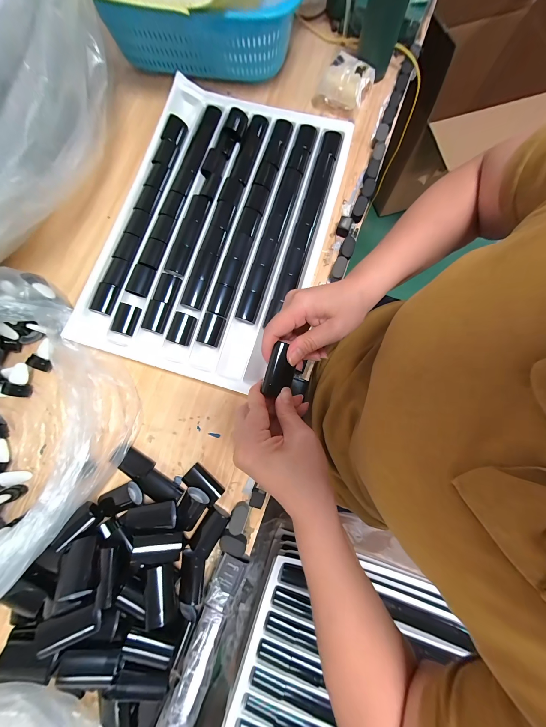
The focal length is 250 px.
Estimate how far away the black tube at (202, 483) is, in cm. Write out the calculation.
Edges: (188, 470), (219, 498)
True size ≈ 5.9 cm
Apparent size = √((219 - 188)² + (498 - 470)²) = 42 px
Depth = focal length × true size / apparent size = 250 × 5.9 / 42 = 35.1 cm
